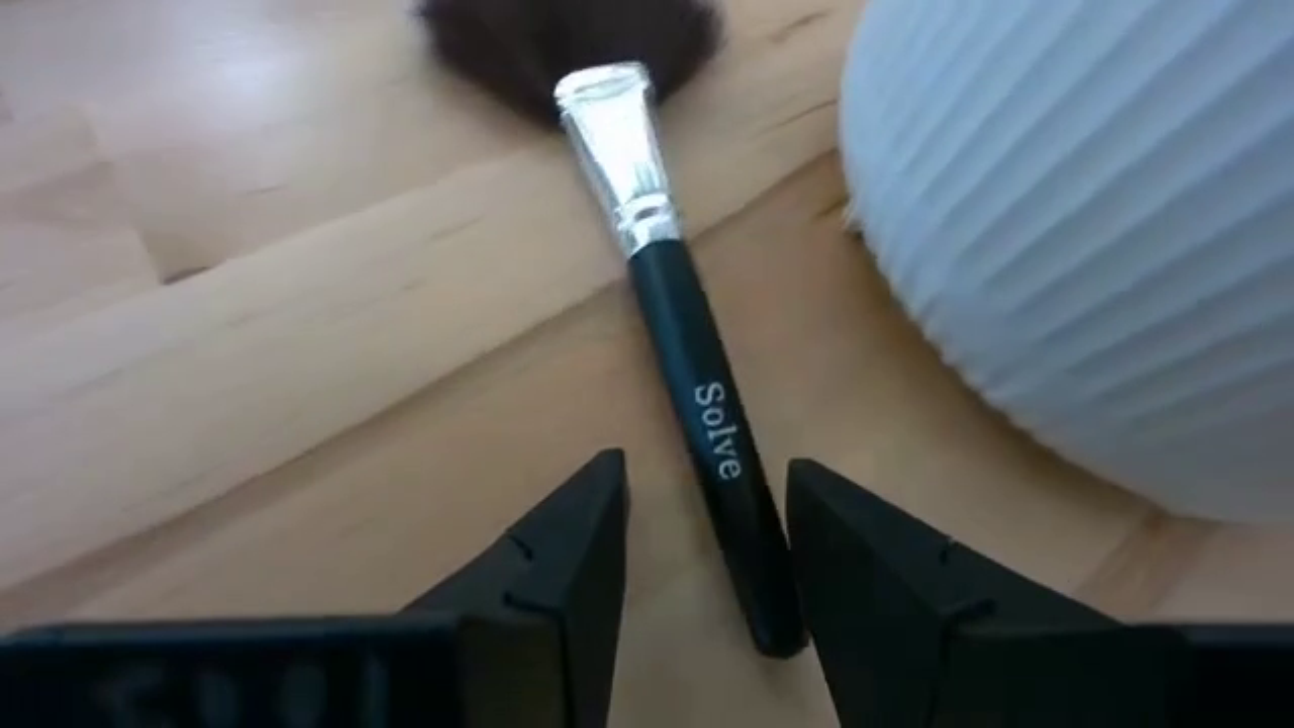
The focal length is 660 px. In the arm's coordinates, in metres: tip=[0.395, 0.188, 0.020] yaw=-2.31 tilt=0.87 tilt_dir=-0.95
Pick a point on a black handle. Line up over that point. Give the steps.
Black handle: pixel (678, 344)
Spot straight below the gripper: (713, 483)
Offset right in the image ~ -0.007 m
Offset up in the image ~ 0.022 m
Image right, in the arm's axes = (cos(yaw), sin(yaw)) = (cos(-2.31), sin(-2.31)) = (-0.674, -0.739)
Image up, in the arm's axes = (-sin(yaw), cos(yaw)) = (0.739, -0.674)
Move = offset right * image right + offset up * image up = -0.007 * (-0.674, -0.739) + 0.022 * (0.739, -0.674) = (0.021, -0.010) m
New position = tip + move = (0.395, 0.188) + (0.021, -0.010) = (0.416, 0.178) m
Distance to move = sqrt(0.021**2 + (-0.010)**2) = 0.023 m
Lined up already (within 0.02 m)? 0.023 >= 0.02, so no
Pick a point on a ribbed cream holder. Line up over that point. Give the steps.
Ribbed cream holder: pixel (1092, 243)
Spot straight below the gripper: (713, 483)
Offset right in the image ~ 0.035 m
Offset up in the image ~ 0.017 m
Image right, in the arm's axes = (cos(yaw), sin(yaw)) = (cos(-2.31), sin(-2.31)) = (-0.674, -0.739)
Image up, in the arm's axes = (-sin(yaw), cos(yaw)) = (0.739, -0.674)
Move = offset right * image right + offset up * image up = 0.035 * (-0.674, -0.739) + 0.017 * (0.739, -0.674) = (-0.011, -0.037) m
New position = tip + move = (0.395, 0.188) + (-0.011, -0.037) = (0.384, 0.151) m
Distance to move = sqrt((-0.011)**2 + (-0.037)**2) = 0.039 m
Lined up already (within 0.02 m)? 0.039 >= 0.02, so no
